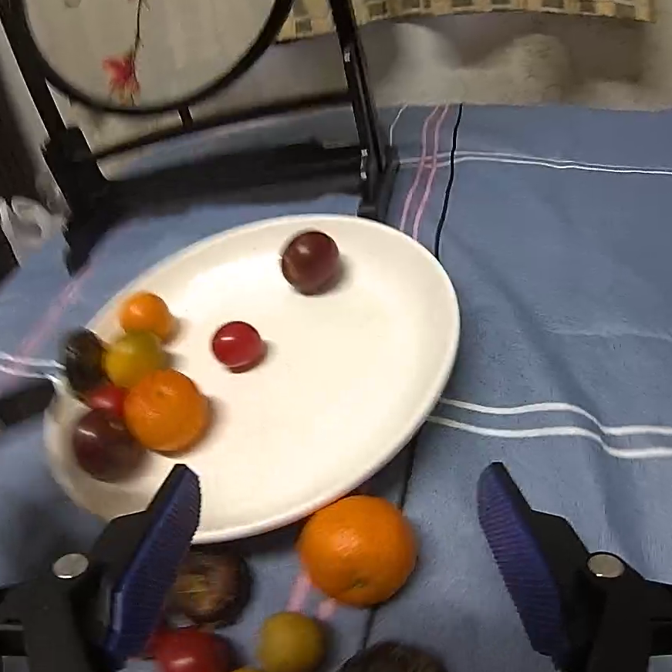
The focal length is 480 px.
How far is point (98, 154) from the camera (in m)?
0.441
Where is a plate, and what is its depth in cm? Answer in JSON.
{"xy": [352, 374], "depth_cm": 26.4}
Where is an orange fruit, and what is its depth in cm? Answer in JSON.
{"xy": [357, 548], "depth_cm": 16.0}
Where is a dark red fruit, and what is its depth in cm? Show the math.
Pixel: (309, 259)
Edges: (290, 240), (333, 283)
Span in pixels = √((333 - 290)² + (283 - 240)²) = 61 px
Actual span ≈ 4.0 cm
Distance from the camera = focal length × actual span / span in pixels = 480 × 4.0 / 61 = 31.5 cm
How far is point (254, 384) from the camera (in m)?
0.277
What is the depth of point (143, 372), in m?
0.264
